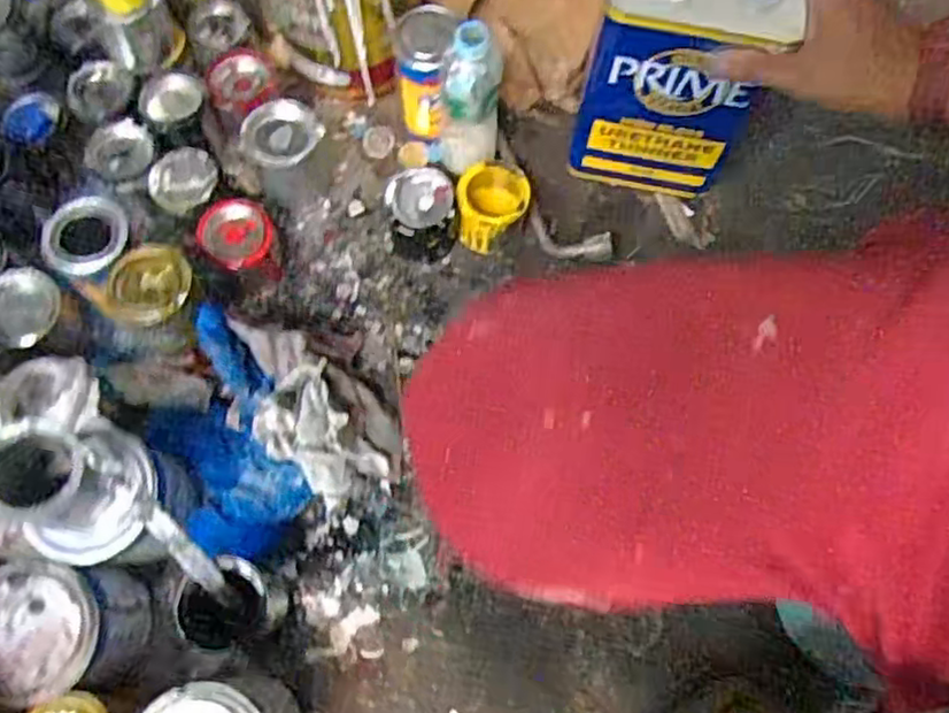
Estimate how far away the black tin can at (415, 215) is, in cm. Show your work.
Edges: (427, 166), (427, 263)
Actual span ≈ 10.3 cm
Span in pixels = 263 − 166 = 97 px
Focal length ≈ 750 px
Distance = focal length × actual span / span in pixels = 750 × 10.3 / 97 = 79.6 cm
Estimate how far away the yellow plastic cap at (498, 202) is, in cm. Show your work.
Edges: (484, 161), (484, 254)
Actual span ≈ 10.0 cm
Span in pixels = 254 − 161 = 93 px
Distance = focal length × actual span / span in pixels = 750 × 10.0 / 93 = 80.6 cm
